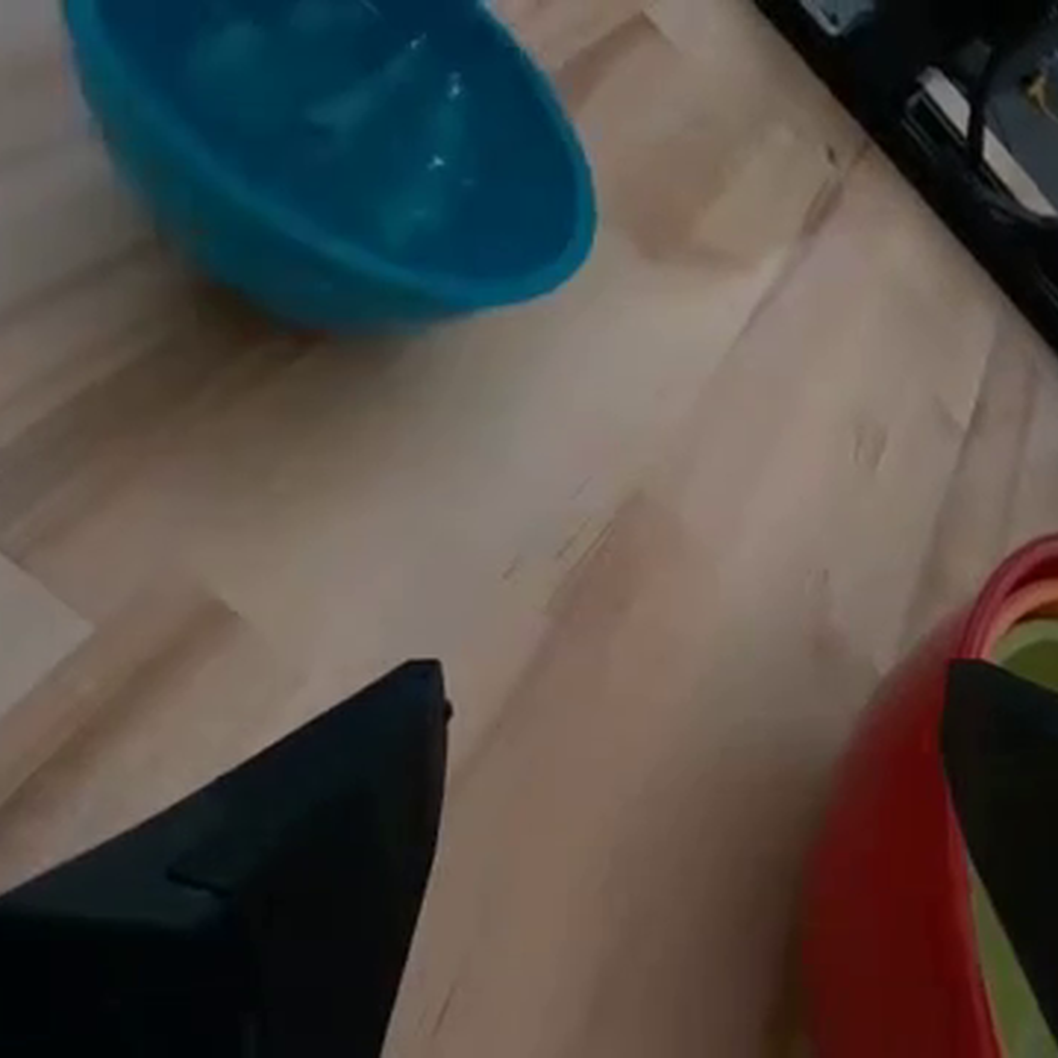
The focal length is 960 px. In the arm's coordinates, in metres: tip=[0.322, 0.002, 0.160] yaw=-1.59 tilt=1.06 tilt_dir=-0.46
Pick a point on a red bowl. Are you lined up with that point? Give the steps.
Red bowl: pixel (891, 956)
Where the gripper would land, going straight down: (242, 917)
Error right in the image ≈ 0.128 m
Error up in the image ≈ -0.007 m
Image right, in the arm's axes = (cos(yaw), sin(yaw)) = (cos(-1.59), sin(-1.59)) = (-0.019, -1.000)
Image up, in the arm's axes = (-sin(yaw), cos(yaw)) = (1.000, -0.019)
Move = error right × image right + error up × image up = 0.128 × (-0.019, -1.000) + (-0.007) × (1.000, -0.019) = (-0.009, -0.128) m
Goal = tip + move = (0.322, 0.002) + (-0.009, -0.128) = (0.313, -0.126) m
Distance to move = √((-0.009)² + (-0.128)²) = 0.128 m
Lined up (within 0.02 m)? 0.128 ≥ 0.02, so no
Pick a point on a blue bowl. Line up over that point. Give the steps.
Blue bowl: pixel (342, 145)
Where the gripper would land, going straight down: (242, 917)
Error right in the image ≈ -0.028 m, after correcting for the viewing angle (in raw pixels, the point is right of the landing spot)
Error up in the image ≈ 0.220 m
Image right, in the arm's axes = (cos(yaw), sin(yaw)) = (cos(-1.59), sin(-1.59)) = (-0.019, -1.000)
Image up, in the arm's axes = (-sin(yaw), cos(yaw)) = (1.000, -0.019)
Move = error right × image right + error up × image up = -0.028 × (-0.019, -1.000) + 0.220 × (1.000, -0.019) = (0.221, 0.024) m
Goal = tip + move = (0.322, 0.002) + (0.221, 0.024) = (0.543, 0.026) m
Distance to move = √(0.221² + 0.024²) = 0.222 m
Already lined up (within 0.02 m)? 0.222 ≥ 0.02, so no
